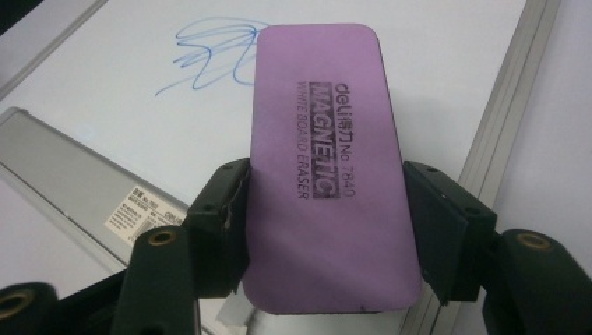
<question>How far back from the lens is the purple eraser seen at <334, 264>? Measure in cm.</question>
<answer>That's 8 centimeters.</answer>
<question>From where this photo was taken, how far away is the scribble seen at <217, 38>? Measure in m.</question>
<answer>0.26 meters.</answer>
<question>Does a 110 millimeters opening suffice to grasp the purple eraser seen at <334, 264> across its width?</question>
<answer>Yes.</answer>
